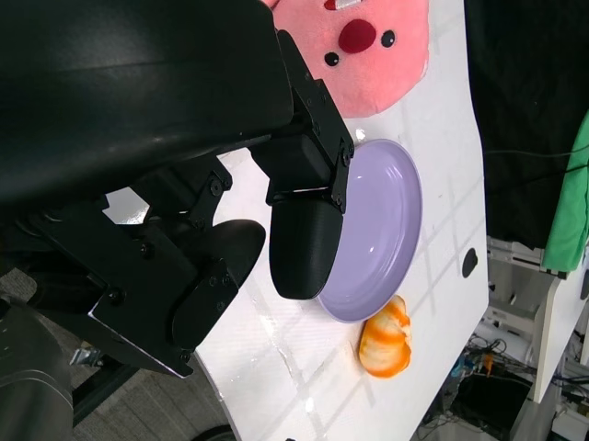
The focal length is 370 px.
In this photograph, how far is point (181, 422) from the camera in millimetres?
1151

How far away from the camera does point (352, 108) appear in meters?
0.282

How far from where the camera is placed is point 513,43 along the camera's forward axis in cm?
71.6

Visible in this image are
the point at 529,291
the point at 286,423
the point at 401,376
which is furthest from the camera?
the point at 529,291

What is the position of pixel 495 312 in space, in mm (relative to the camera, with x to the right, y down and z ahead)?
(780, 368, 1442)

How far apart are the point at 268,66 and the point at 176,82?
2.8cm

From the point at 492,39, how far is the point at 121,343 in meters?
0.878

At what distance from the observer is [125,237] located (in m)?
0.079

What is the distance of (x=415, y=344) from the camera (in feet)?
1.955

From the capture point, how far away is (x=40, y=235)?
2.61 inches

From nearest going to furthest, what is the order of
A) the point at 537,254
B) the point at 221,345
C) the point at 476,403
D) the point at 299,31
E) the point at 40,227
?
the point at 40,227 → the point at 299,31 → the point at 221,345 → the point at 537,254 → the point at 476,403

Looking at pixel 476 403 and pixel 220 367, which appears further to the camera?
pixel 476 403

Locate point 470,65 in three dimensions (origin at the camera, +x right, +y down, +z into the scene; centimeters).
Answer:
(37.3, -33.9, 78.9)

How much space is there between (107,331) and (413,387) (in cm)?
65.7

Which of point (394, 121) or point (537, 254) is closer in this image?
point (394, 121)

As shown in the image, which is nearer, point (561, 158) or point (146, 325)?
point (146, 325)

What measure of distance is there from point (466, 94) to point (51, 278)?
591mm

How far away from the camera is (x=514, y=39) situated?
71.1 centimetres

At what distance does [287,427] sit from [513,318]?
1.263 m

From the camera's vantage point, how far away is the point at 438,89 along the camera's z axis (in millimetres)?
481

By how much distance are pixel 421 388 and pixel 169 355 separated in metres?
0.678

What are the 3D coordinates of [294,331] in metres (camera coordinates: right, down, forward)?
(-0.005, 0.114, 0.375)

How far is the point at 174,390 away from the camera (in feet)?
3.650
